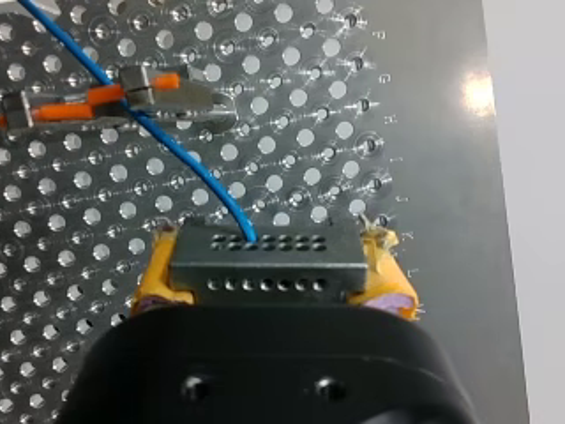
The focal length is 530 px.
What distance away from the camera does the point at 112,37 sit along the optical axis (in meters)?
0.289

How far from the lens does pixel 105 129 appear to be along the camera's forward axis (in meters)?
0.287

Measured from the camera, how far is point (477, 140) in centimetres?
29.7

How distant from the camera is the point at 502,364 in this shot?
31.8 cm

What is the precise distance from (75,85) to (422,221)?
0.205 meters

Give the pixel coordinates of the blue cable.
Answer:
(188, 159)

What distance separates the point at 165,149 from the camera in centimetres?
28.8

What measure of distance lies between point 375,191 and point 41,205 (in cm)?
18.7

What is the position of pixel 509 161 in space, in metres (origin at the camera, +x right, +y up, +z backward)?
(0.129, 0.029, -0.308)

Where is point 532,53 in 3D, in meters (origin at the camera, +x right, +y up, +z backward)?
(0.137, 0.087, -0.299)

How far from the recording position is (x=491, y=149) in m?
0.298

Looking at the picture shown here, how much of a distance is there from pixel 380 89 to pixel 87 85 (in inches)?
6.20

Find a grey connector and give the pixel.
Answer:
(265, 269)

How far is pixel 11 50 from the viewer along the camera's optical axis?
279 mm

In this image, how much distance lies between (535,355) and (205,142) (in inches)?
9.33

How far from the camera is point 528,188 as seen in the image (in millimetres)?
311
